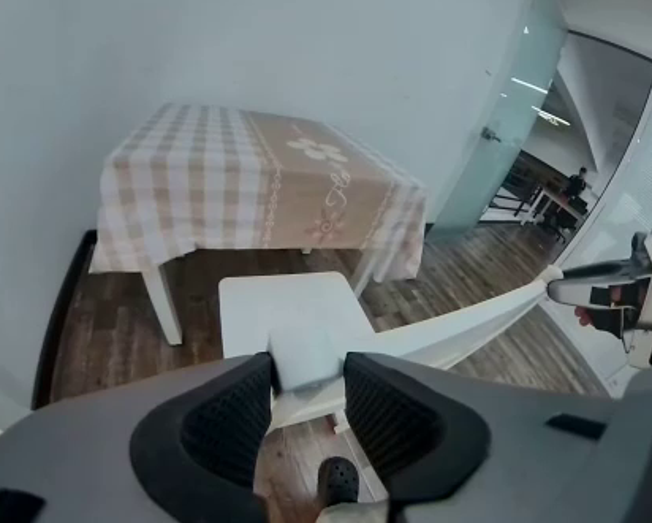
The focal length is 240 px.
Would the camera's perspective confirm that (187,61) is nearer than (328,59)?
Yes

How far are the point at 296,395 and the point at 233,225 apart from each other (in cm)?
47.1

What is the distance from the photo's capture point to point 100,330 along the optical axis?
2.351 ft

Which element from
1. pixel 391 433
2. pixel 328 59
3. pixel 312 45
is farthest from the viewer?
pixel 328 59

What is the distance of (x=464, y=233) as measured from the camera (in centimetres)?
229.5

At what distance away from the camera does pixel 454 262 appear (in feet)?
6.179

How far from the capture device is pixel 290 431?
2.421ft

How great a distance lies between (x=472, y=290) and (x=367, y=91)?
1.530 meters

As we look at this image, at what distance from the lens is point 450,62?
3.463 ft

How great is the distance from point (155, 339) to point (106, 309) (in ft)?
0.906

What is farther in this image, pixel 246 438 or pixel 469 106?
pixel 469 106

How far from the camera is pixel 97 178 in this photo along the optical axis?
74.7cm

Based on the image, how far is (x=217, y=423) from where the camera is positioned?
6.4 cm

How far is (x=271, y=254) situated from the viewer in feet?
4.386

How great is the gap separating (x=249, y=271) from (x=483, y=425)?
123.0cm

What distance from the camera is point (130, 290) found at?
2.903ft

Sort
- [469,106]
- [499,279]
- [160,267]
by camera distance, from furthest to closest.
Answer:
[499,279] > [469,106] > [160,267]

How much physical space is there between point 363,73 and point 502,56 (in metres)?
1.204

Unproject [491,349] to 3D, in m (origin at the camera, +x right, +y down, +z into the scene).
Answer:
(1.013, 0.554, 1.296)

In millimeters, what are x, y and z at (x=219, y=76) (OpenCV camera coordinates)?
(-418, -726, 729)

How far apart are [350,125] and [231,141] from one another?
826 mm

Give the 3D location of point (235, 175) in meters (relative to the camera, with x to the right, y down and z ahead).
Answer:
(-0.178, -0.168, 0.428)

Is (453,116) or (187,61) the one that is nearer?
(187,61)
